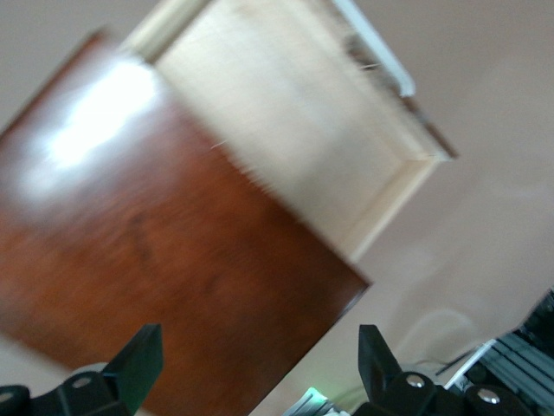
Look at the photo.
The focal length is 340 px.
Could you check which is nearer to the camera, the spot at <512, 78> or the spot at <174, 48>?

spot at <174, 48>

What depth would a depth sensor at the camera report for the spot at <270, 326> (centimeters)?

34.7

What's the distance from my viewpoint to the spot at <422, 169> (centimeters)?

40.7

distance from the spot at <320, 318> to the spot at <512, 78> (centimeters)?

54.8

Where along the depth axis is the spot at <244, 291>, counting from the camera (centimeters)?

33.2

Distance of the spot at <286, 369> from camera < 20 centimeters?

no

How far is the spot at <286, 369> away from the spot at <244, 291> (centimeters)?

10.8

